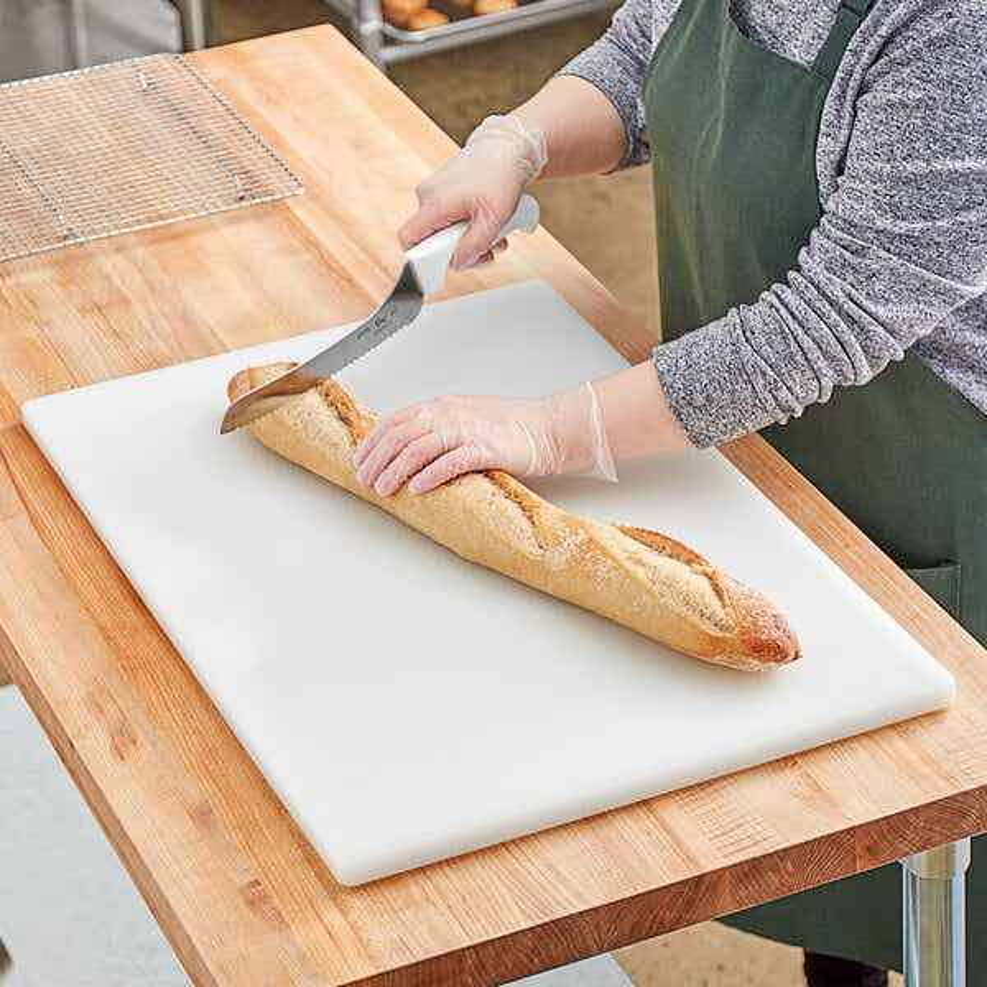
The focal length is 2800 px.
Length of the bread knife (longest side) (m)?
0.32 m
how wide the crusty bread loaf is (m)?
0.06 m
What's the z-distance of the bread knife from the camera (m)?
2.30 m
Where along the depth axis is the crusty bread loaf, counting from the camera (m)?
2.10 m
